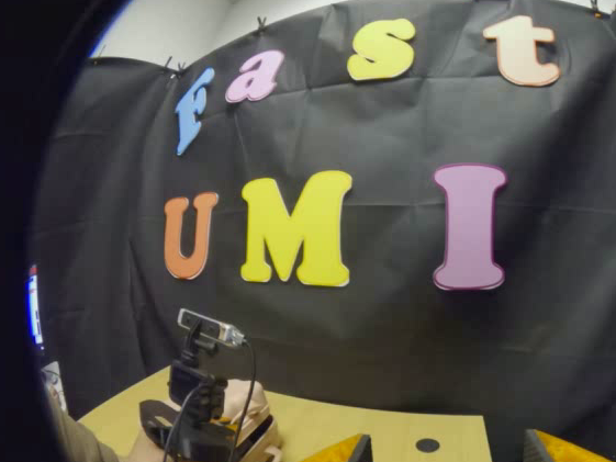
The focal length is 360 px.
Q1. So which is further, the surface at (384, 365) or the surface at (257, 90)?
A1. the surface at (257, 90)

Q2. The surface at (377, 424) vs the surface at (389, 454): is the first one farther from the camera?
A2. yes

Q3. Depth to the surface at (362, 293), please. (Unit: m)
A3. 0.84 metres

Q4. How far apart, point to point, are the surface at (457, 235) and the surface at (362, 293)? (Unit: m)
A4. 0.27 metres

Q5. depth of the surface at (457, 235)
(Unit: m)
A5. 0.76 metres

Q6. Determine the distance from the surface at (384, 365) to the surface at (504, 434). (Unit: m)
A6. 0.38 metres

Q7. Say the depth of the surface at (504, 434). (Unit: m)
A7. 0.67 metres

Q8. Work out how far the surface at (389, 454) is from the surface at (257, 90). (Unit: m)
A8. 1.13 metres

